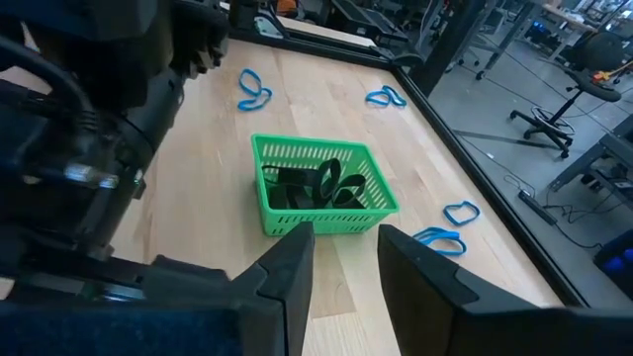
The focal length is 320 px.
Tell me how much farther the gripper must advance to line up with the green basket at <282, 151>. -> 0.274 metres.
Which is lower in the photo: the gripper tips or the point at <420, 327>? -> The point at <420, 327>.
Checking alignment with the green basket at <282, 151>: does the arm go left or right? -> Left.
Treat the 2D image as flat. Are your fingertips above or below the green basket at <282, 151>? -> Below.
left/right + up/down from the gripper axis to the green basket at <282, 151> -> 0.055 metres to the left, 0.047 metres down.
